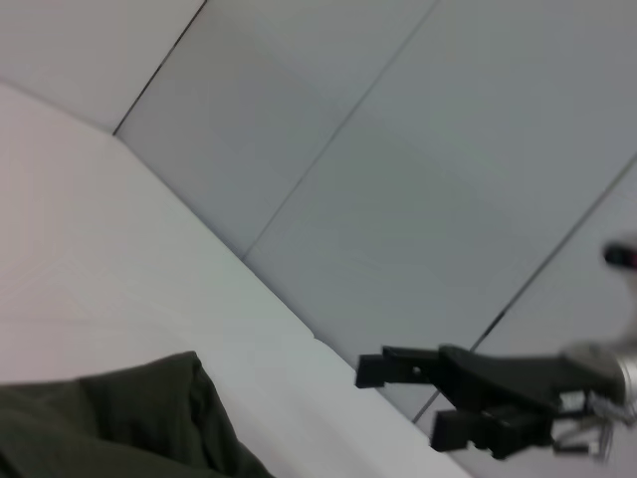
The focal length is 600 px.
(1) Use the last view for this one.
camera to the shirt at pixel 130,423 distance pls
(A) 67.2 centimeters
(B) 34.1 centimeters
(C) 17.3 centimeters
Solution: (B)
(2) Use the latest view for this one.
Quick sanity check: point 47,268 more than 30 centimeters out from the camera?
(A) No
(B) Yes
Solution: (B)
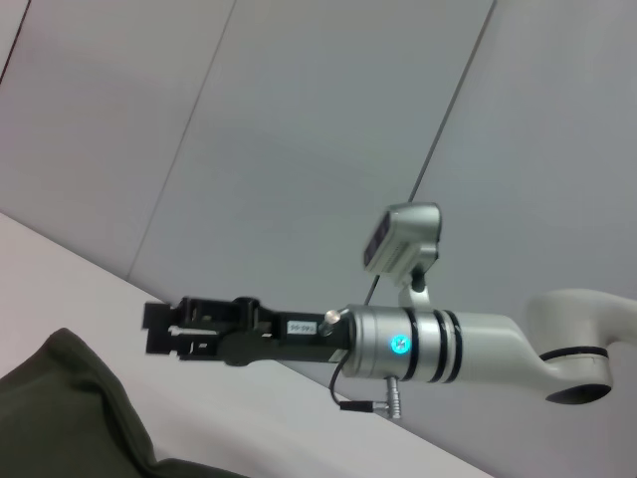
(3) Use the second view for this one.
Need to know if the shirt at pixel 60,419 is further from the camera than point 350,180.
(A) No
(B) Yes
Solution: (A)
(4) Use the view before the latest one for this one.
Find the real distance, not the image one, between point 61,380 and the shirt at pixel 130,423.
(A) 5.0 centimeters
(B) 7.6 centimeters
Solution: (B)
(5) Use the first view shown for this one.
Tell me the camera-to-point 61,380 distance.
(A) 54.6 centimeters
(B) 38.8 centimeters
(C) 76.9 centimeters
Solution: (B)
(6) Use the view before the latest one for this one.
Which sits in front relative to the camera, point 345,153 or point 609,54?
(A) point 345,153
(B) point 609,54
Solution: (B)
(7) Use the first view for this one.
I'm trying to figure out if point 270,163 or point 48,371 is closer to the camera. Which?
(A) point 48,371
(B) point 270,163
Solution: (A)
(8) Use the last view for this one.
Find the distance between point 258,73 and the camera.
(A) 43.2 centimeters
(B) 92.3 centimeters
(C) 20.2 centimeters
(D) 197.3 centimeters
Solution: (B)
